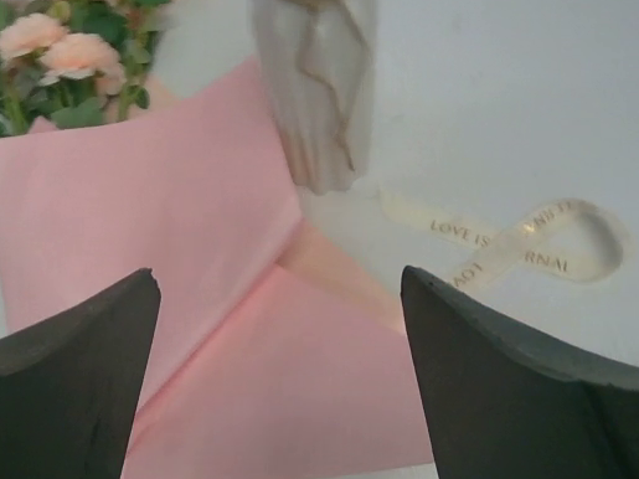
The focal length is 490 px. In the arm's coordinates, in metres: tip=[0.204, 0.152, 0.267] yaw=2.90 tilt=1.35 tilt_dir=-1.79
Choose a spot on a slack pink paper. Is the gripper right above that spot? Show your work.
Slack pink paper: pixel (134, 228)
Going straight down, the gripper lands at: (325, 393)
Offset right in the picture: about -0.170 m
Offset up in the picture: about 0.149 m
Picture right, in the arm's axes = (cos(yaw), sin(yaw)) = (cos(2.90), sin(2.90)) = (-0.971, 0.239)
Picture up, in the arm's axes = (-sin(yaw), cos(yaw)) = (-0.239, -0.971)
Move = offset right * picture right + offset up * picture up = -0.170 * (-0.971, 0.239) + 0.149 * (-0.239, -0.971) = (0.129, -0.185) m
Target = tip + move = (0.204, 0.152) + (0.129, -0.185) = (0.333, -0.033) m
Distance to move = sqrt(0.129^2 + (-0.185)^2) = 0.226 m
Lined up (within 0.02 m)? 0.226 >= 0.02, so no
